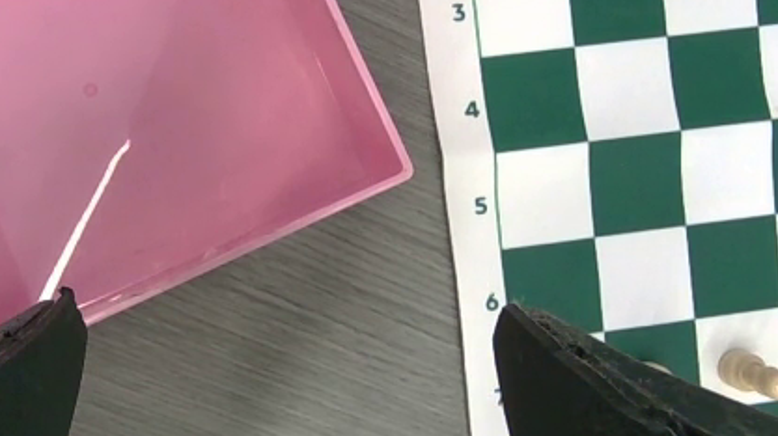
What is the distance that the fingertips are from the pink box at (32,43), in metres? Around 0.175 m, I'd say.
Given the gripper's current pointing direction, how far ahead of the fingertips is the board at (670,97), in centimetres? 13.6 cm in the pointing direction.
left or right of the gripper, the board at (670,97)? It's right for the board at (670,97).
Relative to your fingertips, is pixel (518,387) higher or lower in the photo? Pixel (518,387) is lower in the photo.
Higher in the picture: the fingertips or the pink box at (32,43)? The pink box at (32,43) is higher in the picture.
